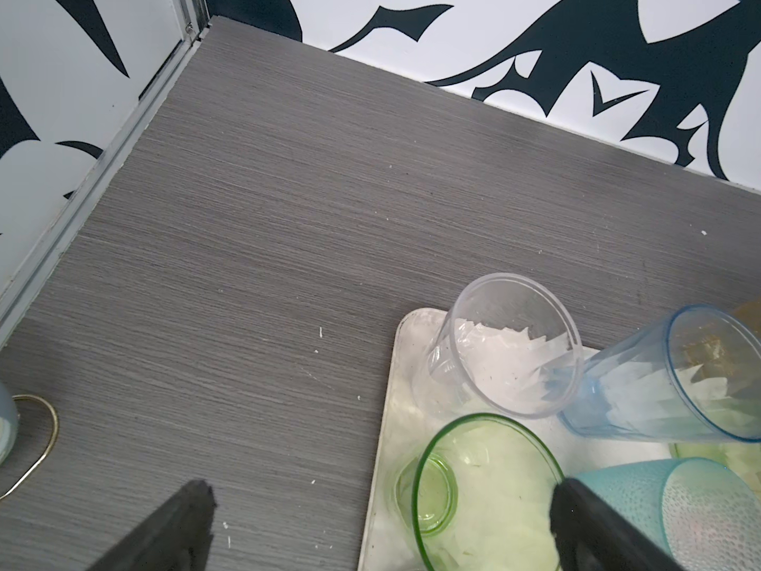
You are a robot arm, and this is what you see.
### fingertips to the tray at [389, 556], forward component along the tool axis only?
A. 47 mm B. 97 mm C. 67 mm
B. 97 mm

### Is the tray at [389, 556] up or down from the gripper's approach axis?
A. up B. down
B. down

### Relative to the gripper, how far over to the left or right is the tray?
11 mm right

